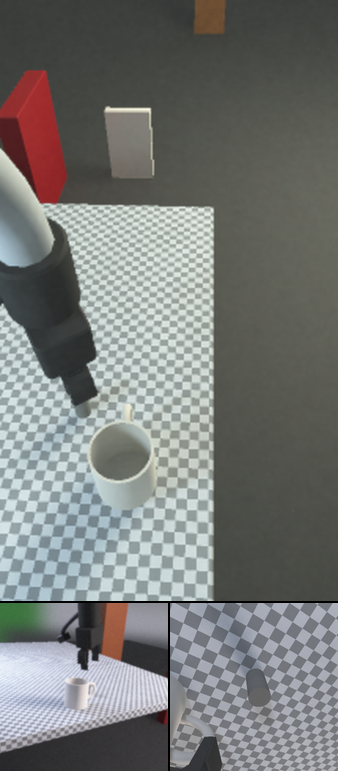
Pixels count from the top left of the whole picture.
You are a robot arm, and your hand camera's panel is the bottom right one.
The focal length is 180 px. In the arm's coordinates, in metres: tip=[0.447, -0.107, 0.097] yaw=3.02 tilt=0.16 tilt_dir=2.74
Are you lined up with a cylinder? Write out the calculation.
Cylinder: pixel (257, 688)
Where the gripper would land: (270, 695)
Offset right in the picture ≈ -0.011 m
Offset up in the picture ≈ 0.009 m
Picture right, in the arm's axes = (cos(yaw), sin(yaw)) = (cos(3.02), sin(3.02)) = (-0.993, 0.121)
Picture up, in the arm's axes = (-sin(yaw), cos(yaw)) = (-0.121, -0.993)
Move = offset right × picture right + offset up × picture up = -0.011 × (-0.993, 0.121) + 0.009 × (-0.121, -0.993) = (0.010, -0.010) m
New position = tip + move = (0.447, -0.107) + (0.010, -0.010) = (0.457, -0.117) m
Distance to move = √(0.010² + (-0.010)²) = 0.014 m
Lined up (within 0.02 m)? 0.014 < 0.02, so yes
